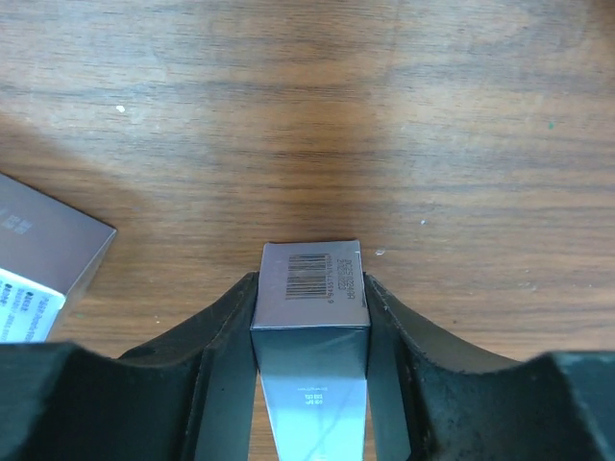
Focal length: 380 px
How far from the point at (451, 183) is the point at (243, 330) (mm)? Straight line: 88 mm.
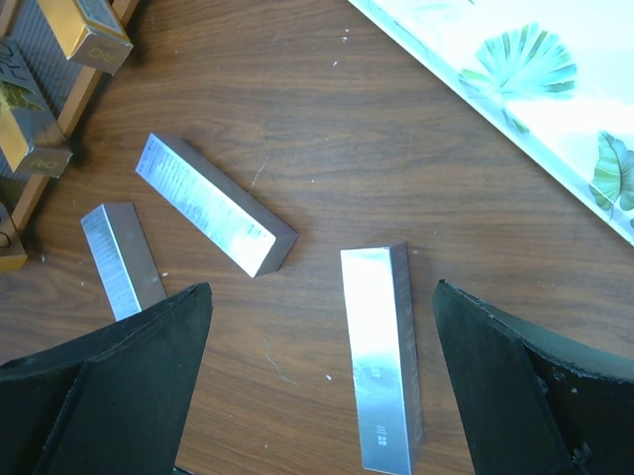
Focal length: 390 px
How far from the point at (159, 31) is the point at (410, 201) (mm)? Straight line: 316 mm.
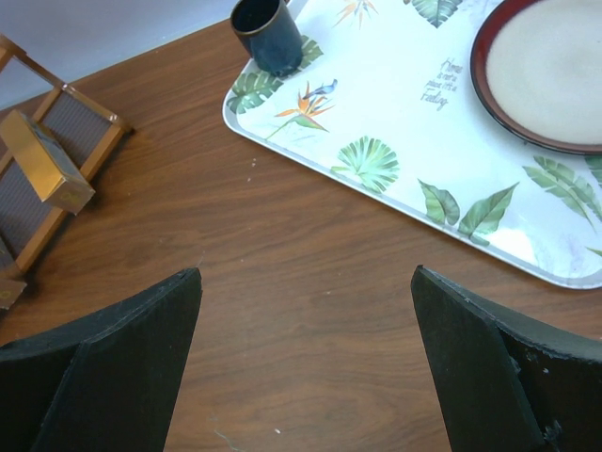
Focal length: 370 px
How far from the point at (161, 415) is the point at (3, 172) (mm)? Straight line: 637 mm.
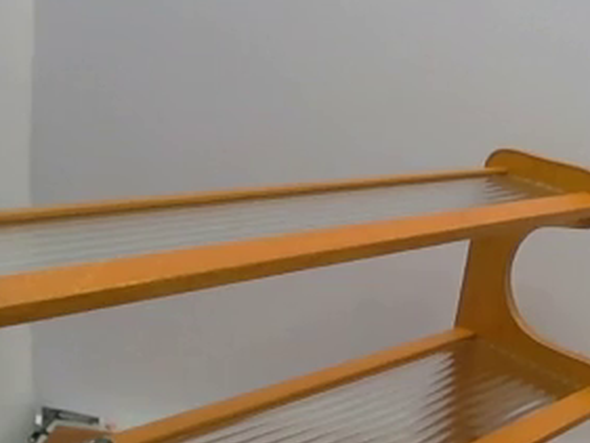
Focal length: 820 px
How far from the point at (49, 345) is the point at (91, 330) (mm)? Straight line: 43 mm.
